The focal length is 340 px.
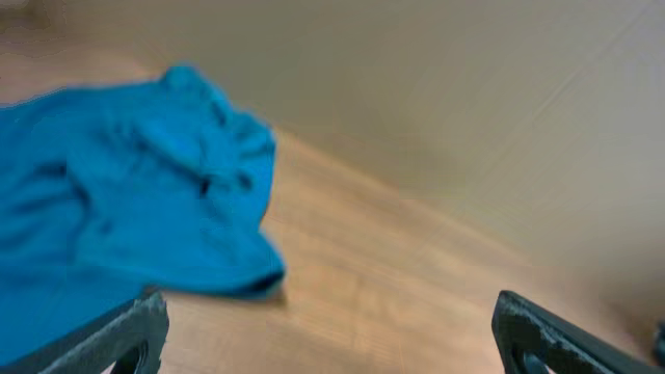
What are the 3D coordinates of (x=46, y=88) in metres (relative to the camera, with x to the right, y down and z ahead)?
(-0.345, -0.119, 0.401)

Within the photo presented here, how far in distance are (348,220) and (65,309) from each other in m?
0.332

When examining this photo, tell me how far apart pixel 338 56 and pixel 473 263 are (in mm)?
404

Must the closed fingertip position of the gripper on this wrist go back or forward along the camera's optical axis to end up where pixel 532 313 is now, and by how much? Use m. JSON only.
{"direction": "back", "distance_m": 0.017}

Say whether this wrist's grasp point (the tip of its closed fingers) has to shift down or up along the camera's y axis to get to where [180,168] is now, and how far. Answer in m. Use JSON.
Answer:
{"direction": "up", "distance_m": 0.054}

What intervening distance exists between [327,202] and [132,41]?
429mm

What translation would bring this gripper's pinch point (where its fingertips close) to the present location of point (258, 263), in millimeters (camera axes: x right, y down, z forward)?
(-66, 34, 208)

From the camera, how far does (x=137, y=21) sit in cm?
54.5

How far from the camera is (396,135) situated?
59.5 centimetres

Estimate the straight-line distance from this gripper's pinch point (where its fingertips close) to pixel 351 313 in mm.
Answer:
265

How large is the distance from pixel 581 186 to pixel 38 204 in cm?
76.0

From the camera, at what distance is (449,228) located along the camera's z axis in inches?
24.81

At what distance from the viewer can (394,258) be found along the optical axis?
0.461 metres

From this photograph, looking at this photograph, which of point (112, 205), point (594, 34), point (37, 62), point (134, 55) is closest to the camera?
point (112, 205)

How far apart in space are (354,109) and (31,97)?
43.0cm

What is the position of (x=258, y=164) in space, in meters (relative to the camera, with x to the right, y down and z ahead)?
(-0.106, -0.033, 0.478)

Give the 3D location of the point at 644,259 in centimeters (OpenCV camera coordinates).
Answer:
(62.4, 14.3, 66.7)

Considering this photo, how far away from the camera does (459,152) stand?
59.7 cm

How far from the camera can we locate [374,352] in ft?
1.034

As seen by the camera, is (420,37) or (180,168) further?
(420,37)

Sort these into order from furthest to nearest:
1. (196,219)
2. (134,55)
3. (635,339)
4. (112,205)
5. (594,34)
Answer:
(635,339) > (134,55) > (594,34) > (196,219) > (112,205)

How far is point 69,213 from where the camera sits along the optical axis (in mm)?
264

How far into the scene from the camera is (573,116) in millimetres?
544

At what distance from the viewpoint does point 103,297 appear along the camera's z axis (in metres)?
0.232

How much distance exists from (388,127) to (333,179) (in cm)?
13.4

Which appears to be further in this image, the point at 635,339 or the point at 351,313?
the point at 635,339
